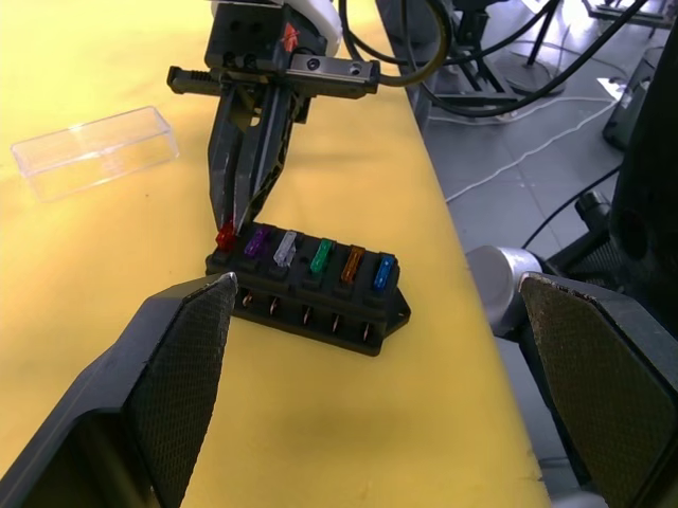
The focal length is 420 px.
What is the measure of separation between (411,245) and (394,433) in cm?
11.4

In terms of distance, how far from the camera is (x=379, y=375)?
202 millimetres

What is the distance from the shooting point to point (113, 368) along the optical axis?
0.06 meters

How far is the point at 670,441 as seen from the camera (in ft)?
0.19

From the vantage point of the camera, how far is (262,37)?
0.19 meters

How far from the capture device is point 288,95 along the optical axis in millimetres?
207

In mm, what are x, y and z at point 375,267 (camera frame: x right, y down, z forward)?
(18, 6, 202)

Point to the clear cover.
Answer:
(93,151)

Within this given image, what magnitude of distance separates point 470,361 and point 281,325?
9.6 cm

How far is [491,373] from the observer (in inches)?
8.01

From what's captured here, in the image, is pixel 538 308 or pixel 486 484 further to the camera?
pixel 486 484

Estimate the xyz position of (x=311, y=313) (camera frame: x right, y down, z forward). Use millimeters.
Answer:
(-13, 28, 199)

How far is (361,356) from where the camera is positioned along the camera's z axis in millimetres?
208

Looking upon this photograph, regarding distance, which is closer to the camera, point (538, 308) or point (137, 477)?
point (137, 477)

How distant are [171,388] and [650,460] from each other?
2.93 inches

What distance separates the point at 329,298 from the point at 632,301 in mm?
128

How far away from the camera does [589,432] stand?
75 millimetres

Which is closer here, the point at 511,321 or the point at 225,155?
the point at 225,155
